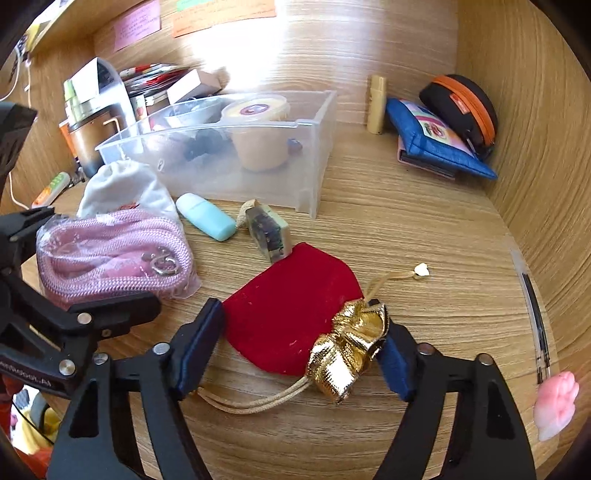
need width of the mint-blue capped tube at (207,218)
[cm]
2.3cm.
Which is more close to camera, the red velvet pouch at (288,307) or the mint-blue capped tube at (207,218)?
The red velvet pouch.
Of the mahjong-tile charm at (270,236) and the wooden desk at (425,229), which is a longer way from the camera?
The wooden desk.
